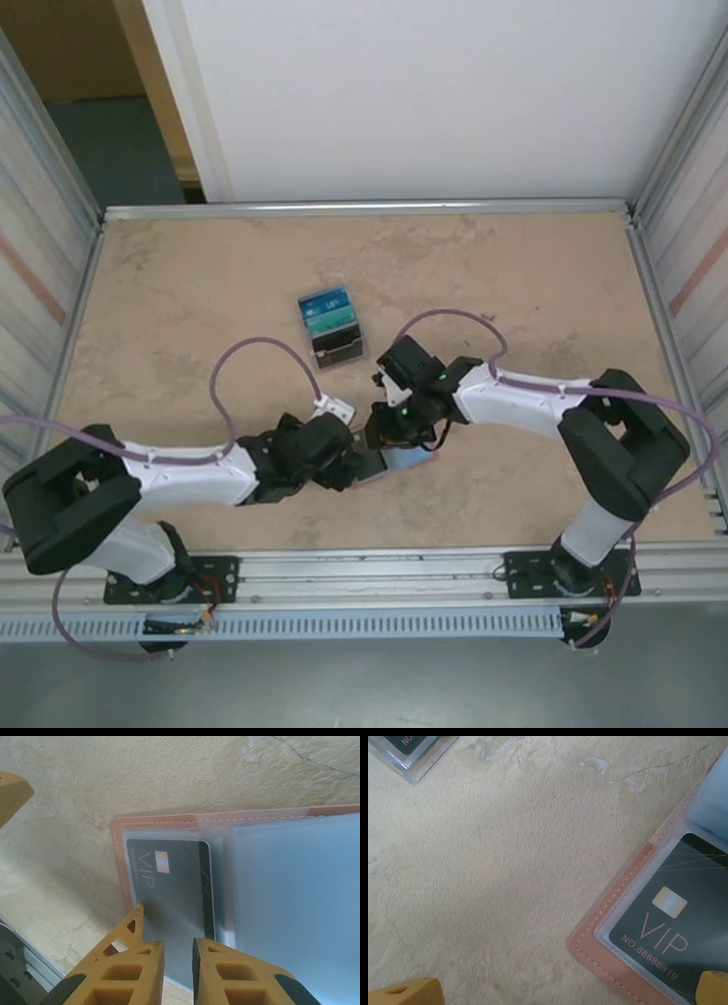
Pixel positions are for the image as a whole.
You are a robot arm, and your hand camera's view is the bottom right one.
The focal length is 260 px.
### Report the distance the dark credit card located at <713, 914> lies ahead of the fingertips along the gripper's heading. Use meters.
around 0.016 meters

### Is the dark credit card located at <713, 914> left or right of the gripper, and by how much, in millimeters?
right: 56 millimeters

